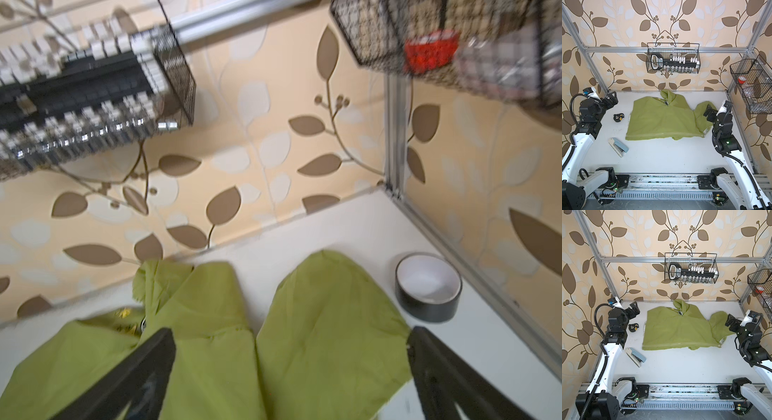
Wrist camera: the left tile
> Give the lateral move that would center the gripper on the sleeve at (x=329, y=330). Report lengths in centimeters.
Right by 6 cm.
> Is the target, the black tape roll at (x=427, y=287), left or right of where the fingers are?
Right.
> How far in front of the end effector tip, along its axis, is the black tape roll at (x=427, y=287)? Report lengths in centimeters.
~21 cm.
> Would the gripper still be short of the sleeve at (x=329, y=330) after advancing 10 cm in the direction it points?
Yes.
